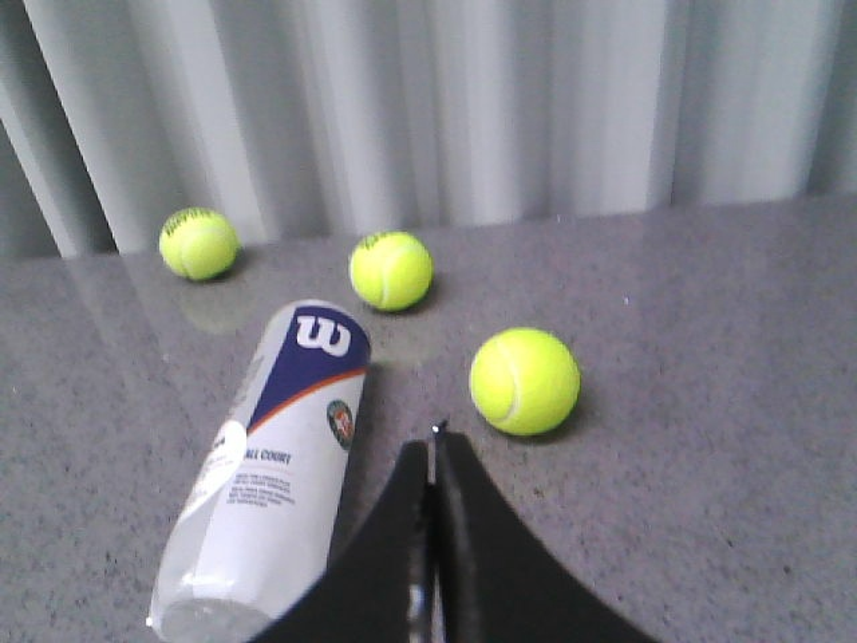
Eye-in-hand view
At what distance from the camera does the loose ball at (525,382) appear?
38.1 centimetres
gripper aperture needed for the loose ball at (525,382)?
6.7 centimetres
